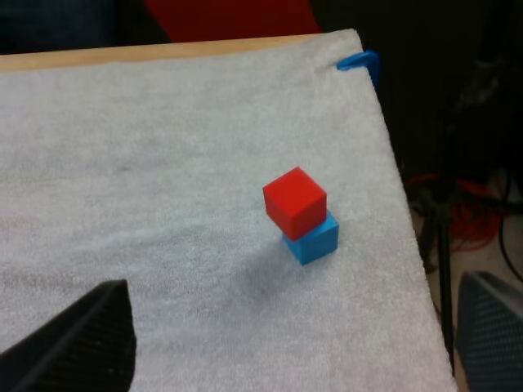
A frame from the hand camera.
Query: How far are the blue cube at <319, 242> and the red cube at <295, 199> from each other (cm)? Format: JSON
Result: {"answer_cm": 5.2}
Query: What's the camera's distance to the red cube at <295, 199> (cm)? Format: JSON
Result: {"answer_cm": 39.0}
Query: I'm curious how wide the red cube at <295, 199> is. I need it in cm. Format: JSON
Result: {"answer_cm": 5.0}
